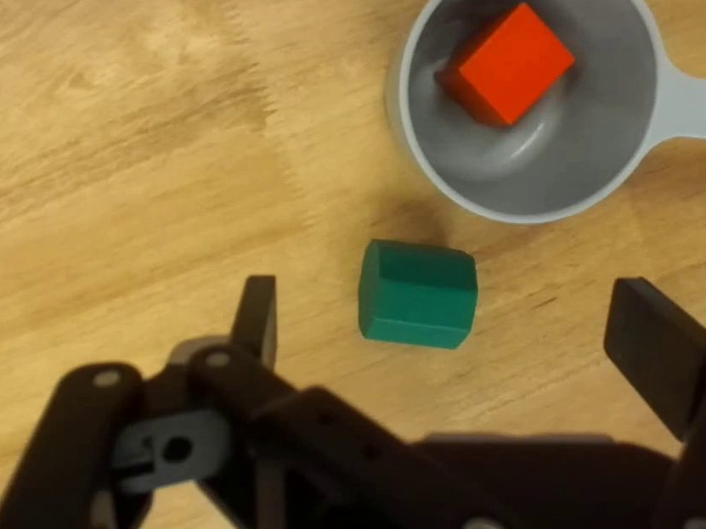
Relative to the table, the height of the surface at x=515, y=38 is 3.7 centimetres.
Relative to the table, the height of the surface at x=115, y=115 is 0.0 centimetres.
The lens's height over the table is 25.2 centimetres.
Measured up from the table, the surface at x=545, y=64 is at 3.7 centimetres.
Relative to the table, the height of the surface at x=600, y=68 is 3.1 centimetres.
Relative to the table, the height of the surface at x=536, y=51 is 3.7 centimetres.
